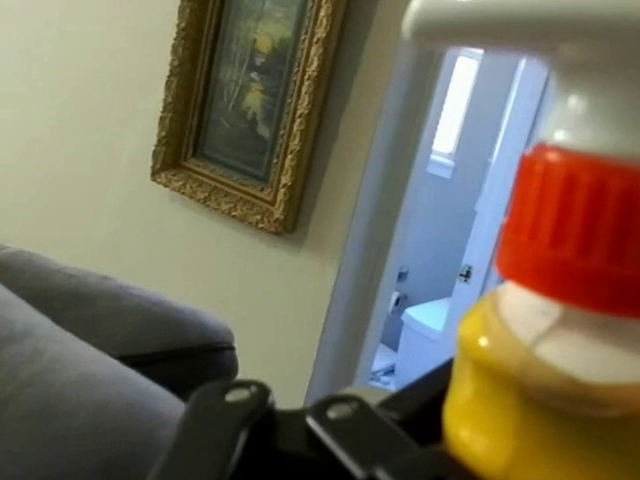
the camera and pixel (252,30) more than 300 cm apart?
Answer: No.
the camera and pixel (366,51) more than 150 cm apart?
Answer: No.
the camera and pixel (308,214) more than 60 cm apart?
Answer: Yes.
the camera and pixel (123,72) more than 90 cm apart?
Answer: Yes.
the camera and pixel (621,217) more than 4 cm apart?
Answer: Yes.
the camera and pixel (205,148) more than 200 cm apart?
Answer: No.
